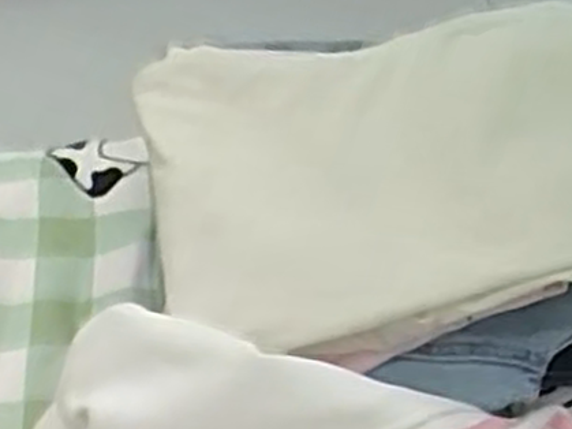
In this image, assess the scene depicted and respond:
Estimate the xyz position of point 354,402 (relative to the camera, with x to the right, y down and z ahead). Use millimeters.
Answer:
(33, 90, 515)

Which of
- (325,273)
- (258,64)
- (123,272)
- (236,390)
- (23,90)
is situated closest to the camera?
(236,390)

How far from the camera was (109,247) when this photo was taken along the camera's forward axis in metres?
0.75

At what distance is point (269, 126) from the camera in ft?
2.12

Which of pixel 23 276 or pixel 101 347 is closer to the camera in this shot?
pixel 101 347

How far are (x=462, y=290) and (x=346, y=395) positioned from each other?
8.5cm

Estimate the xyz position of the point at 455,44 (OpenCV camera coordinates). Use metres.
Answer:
(0.105, -0.105, 0.676)

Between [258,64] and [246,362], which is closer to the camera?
[246,362]

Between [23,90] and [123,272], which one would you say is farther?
[23,90]

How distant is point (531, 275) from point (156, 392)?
0.20m

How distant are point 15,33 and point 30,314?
1202 millimetres

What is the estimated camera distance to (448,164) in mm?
613

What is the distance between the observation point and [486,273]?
0.55 m

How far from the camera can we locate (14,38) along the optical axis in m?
1.82

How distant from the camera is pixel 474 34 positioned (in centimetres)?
67.9

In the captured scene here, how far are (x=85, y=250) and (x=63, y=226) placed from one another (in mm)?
30

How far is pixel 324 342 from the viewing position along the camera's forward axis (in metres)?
0.55

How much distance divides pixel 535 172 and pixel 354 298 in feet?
0.41

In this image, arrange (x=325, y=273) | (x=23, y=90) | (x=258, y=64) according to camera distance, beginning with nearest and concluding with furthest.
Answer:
(x=325, y=273), (x=258, y=64), (x=23, y=90)

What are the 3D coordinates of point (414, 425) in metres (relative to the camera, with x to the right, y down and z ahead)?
(0.062, 0.102, 0.520)

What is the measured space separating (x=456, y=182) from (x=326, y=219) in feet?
0.24

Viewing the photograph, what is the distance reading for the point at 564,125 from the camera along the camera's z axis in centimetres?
61.6

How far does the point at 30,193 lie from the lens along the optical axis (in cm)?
78.2
